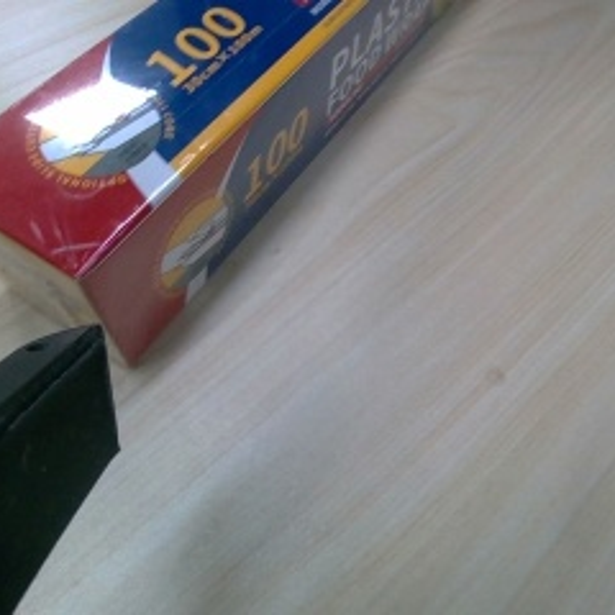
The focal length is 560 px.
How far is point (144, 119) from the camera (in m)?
0.147
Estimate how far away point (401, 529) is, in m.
0.156
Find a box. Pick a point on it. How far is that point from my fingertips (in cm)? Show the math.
Where the fingertips would meet: pixel (370, 344), depth ≈ 11.4 cm
Box: pixel (106, 190), depth ≈ 13.6 cm
Ahead = object depth - fingertip depth = 13.6 - 11.4 = 2.2 cm
Right of the fingertips ≈ -6.3 cm
Down from the fingertips ≈ -3.6 cm
Straight-line distance = √(ahead² + right² + down²) = √(2.2² + (-6.3)² + (-3.6)²) = 7.6 cm
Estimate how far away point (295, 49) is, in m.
0.167
